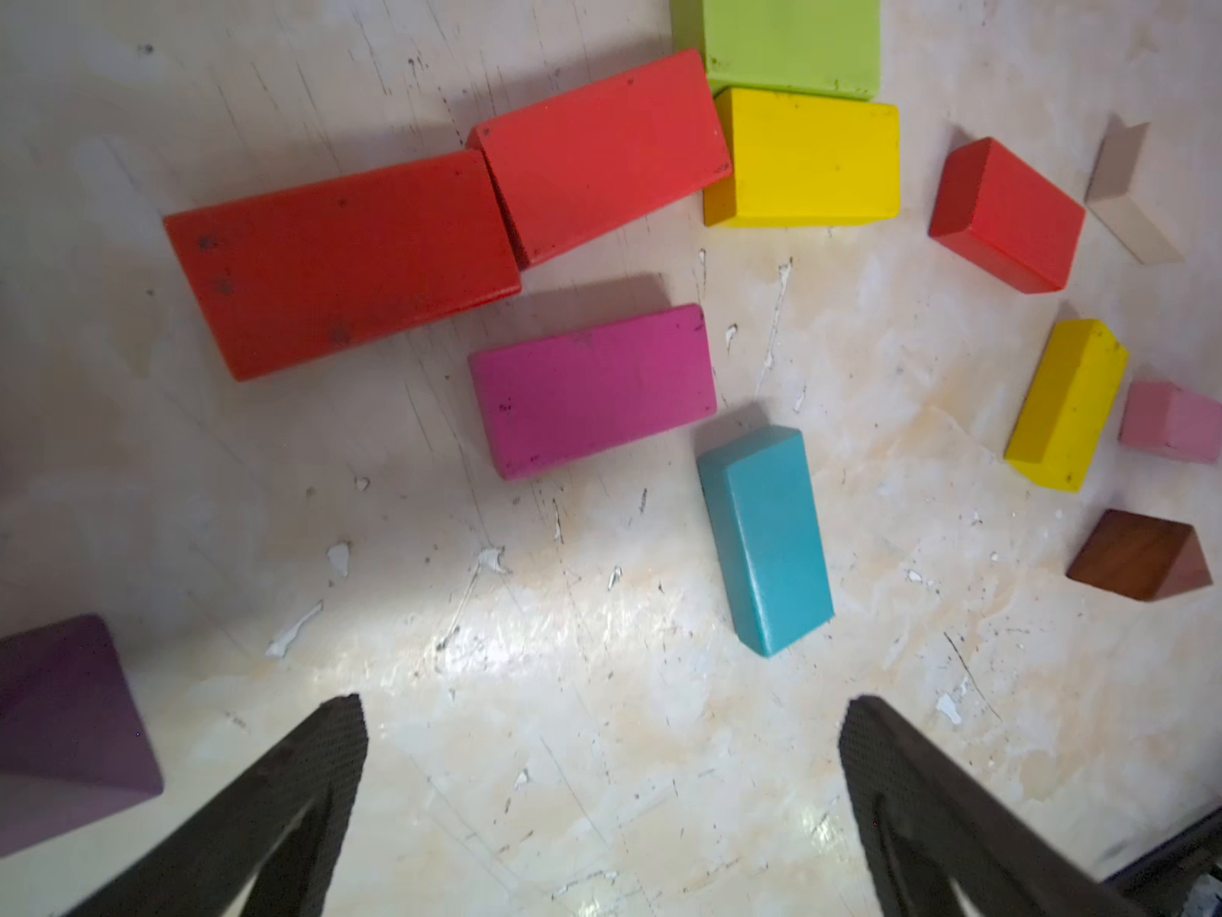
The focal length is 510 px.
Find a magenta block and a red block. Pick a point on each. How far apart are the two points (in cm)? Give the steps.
Magenta block: at (578, 393), depth ≈ 12.3 cm
Red block: at (328, 265), depth ≈ 10.1 cm
Difference in the image plane ≈ 5.3 cm
Depth difference = 12.3 − 10.1 = 2.2 cm
Total distance = √(difference in the image plane² + depth difference²) = √(5.3² + 2.2²) = 5.7 cm
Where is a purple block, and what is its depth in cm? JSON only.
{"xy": [3, 750], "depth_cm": 8.1}
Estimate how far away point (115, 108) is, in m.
0.097
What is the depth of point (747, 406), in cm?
16.1
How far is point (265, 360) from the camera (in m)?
0.099
